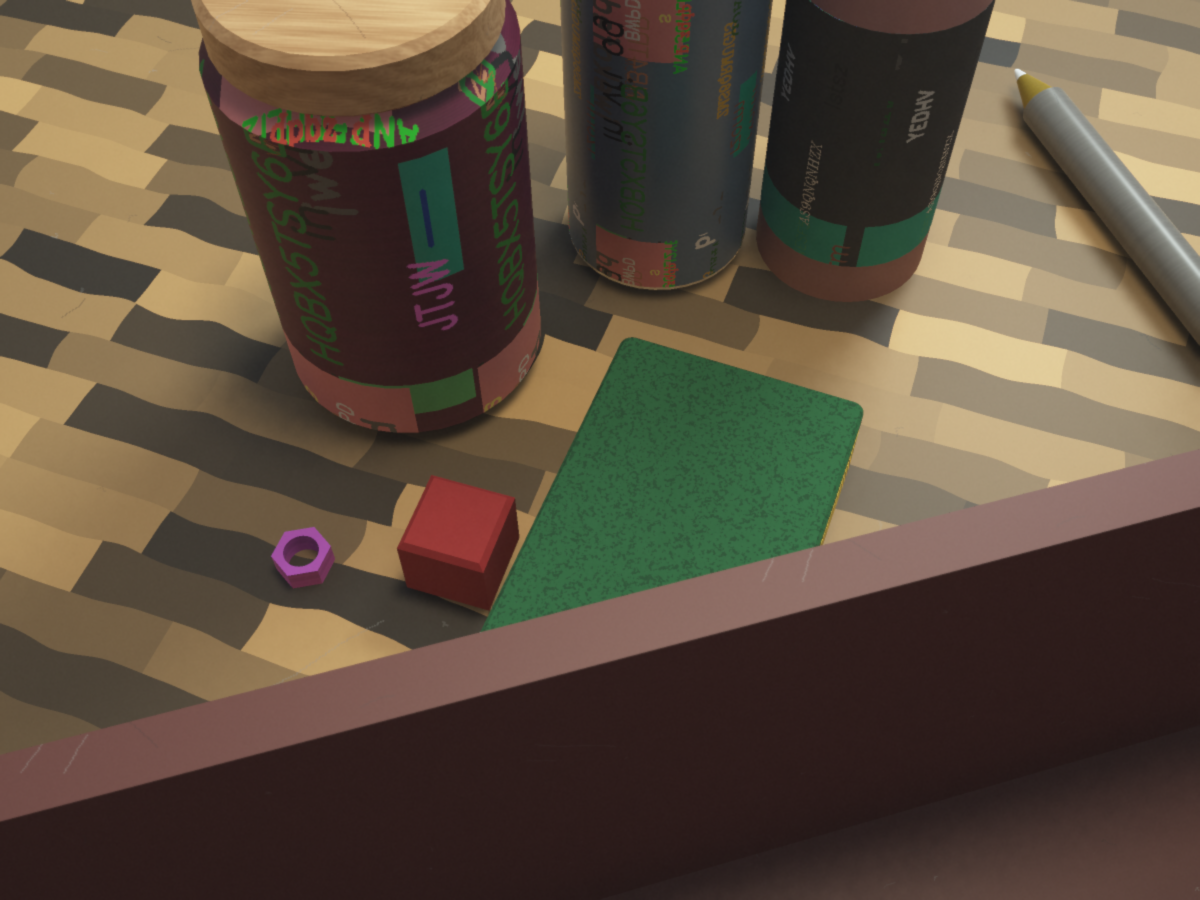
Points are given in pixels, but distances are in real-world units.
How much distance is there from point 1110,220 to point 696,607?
0.257 m

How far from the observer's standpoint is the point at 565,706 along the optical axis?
0.628 ft

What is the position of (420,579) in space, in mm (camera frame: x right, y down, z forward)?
(-44, 32, 318)

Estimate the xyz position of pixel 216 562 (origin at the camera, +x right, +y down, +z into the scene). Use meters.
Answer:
(-0.097, 0.029, 0.330)

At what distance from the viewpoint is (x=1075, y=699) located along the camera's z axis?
25.8 centimetres

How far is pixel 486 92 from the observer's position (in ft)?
0.893

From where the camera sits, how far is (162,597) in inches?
12.78

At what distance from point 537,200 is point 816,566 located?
23.6 cm

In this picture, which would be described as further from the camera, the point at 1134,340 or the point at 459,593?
the point at 1134,340

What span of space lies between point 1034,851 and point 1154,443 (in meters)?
0.123

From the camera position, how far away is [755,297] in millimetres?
379

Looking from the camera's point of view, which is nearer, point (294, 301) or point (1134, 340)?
point (294, 301)

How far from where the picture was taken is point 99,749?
17.6 centimetres

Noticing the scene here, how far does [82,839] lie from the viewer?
0.598ft

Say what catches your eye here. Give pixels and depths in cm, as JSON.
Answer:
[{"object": "cube", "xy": [459, 542], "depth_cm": 30.8}]

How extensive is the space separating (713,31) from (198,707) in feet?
0.656

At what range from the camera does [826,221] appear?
35.4 cm

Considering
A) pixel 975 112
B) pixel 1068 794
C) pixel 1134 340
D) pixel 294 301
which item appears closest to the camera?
pixel 1068 794
